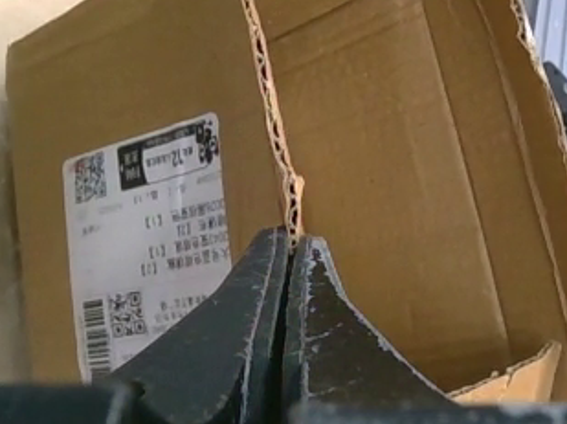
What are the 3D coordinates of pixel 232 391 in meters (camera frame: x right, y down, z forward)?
(-0.005, 0.018, 0.075)

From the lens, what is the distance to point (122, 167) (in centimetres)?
20.9

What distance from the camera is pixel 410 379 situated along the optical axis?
8.1 centimetres

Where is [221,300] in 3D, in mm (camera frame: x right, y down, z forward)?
(-9, 12, 106)

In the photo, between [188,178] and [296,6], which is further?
[296,6]

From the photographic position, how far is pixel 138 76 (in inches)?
8.10

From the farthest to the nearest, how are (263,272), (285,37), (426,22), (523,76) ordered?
(285,37) → (426,22) → (523,76) → (263,272)

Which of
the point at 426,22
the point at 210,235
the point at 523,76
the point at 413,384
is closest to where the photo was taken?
the point at 413,384

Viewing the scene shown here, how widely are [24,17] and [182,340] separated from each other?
0.294 metres

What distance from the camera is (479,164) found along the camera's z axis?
27.3cm

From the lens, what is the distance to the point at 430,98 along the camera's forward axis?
0.285 metres

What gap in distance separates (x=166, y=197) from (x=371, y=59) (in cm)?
13.9

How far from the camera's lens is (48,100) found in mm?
236

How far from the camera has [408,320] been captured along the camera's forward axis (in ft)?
0.948

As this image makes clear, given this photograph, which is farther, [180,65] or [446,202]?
[446,202]

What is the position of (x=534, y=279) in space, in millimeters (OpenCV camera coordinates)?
(91, 25, 258)

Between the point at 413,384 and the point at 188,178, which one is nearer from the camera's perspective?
the point at 413,384

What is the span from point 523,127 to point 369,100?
6.9 cm

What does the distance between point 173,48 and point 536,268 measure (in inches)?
5.98

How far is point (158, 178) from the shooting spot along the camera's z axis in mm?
197

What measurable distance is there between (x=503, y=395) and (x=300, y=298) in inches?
5.24

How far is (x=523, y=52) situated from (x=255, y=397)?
0.714 ft

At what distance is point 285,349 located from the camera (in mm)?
90
